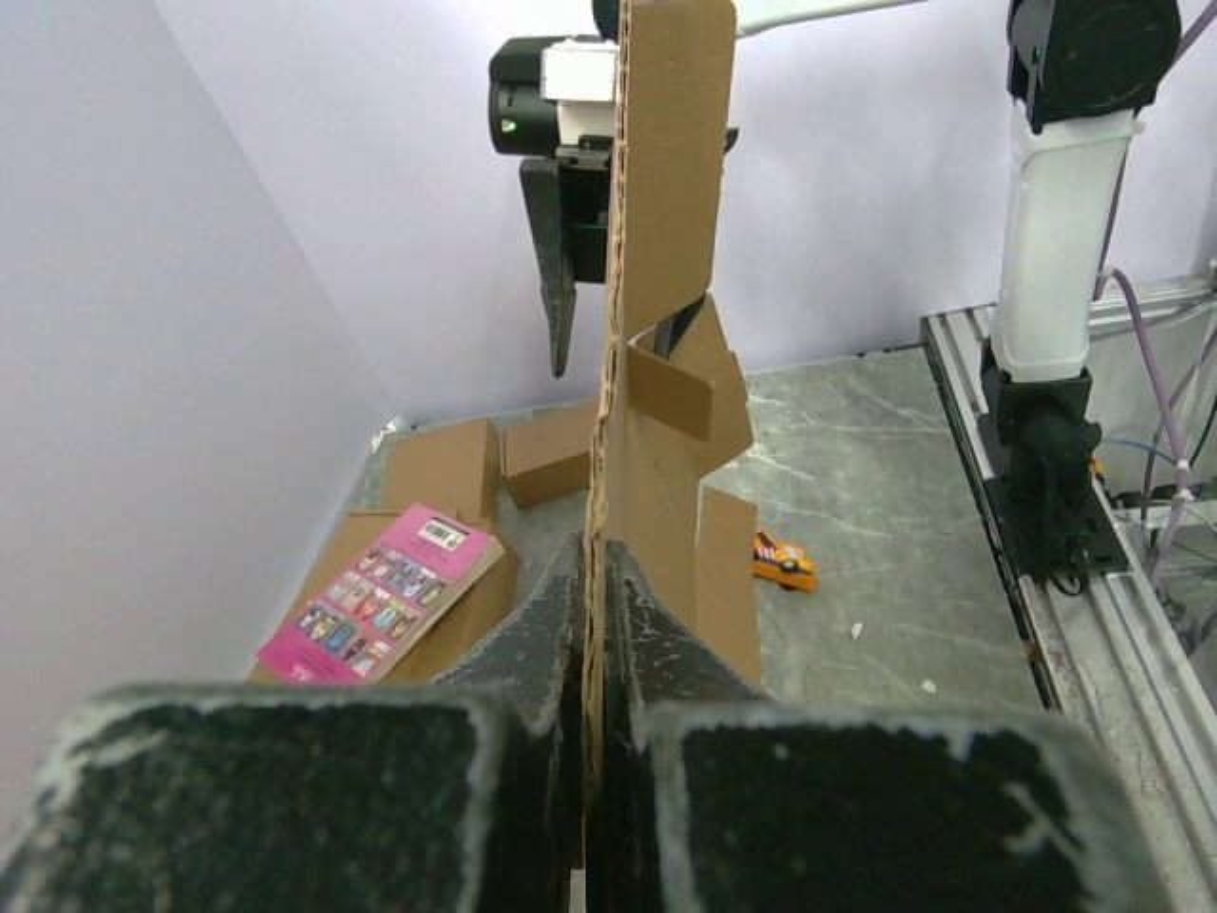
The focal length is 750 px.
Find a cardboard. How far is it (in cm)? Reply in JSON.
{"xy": [546, 466], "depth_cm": 80.4}
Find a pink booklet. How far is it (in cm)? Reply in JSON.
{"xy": [348, 636], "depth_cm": 62.7}
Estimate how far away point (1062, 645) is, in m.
0.554
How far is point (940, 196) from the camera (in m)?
0.782
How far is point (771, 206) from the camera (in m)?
0.807
